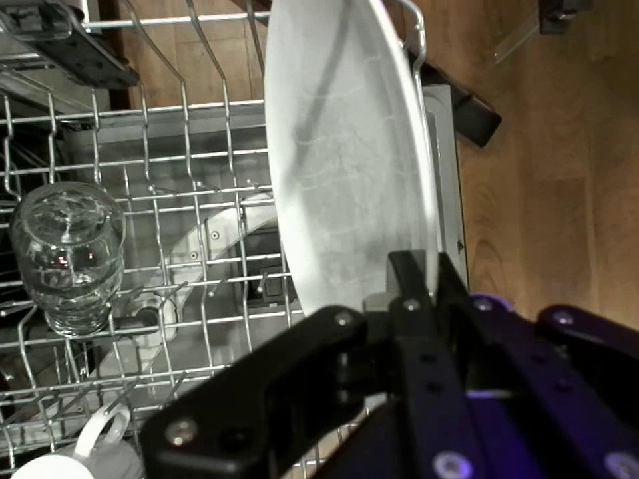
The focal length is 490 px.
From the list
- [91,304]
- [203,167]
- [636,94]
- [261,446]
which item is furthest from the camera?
[636,94]

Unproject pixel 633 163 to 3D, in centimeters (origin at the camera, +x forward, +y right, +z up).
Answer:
(110.6, 72.4, 17.6)

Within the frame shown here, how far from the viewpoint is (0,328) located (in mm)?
495

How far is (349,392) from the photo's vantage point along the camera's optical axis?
0.405 ft

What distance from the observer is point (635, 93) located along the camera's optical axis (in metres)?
1.09

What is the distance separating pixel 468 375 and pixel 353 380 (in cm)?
2.9

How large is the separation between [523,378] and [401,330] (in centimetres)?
2.9

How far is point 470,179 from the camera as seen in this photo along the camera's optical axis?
3.660 ft

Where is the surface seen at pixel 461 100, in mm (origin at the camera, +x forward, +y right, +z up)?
(1046, 307, 302)

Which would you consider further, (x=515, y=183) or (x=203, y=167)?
(x=515, y=183)

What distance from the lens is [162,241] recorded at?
52.9 centimetres

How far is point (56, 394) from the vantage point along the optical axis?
0.51m

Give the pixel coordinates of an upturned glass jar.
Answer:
(68, 259)

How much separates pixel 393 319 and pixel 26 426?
545mm

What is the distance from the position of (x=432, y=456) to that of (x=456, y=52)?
45.41 inches

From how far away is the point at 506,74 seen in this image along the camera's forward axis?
109.2 cm

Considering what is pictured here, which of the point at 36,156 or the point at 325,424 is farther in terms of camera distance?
the point at 36,156

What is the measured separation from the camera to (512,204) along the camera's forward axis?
112.0 cm

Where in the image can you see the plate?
(351, 154)
